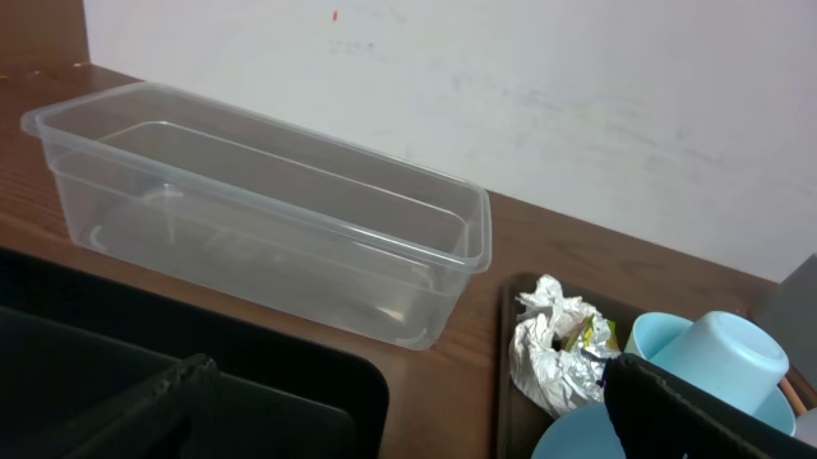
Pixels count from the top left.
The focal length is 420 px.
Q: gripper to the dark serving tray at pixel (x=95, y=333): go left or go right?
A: I'm going with left.
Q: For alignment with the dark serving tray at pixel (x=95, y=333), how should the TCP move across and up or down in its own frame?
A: Shift 19.7 cm to the left and 9.9 cm down.
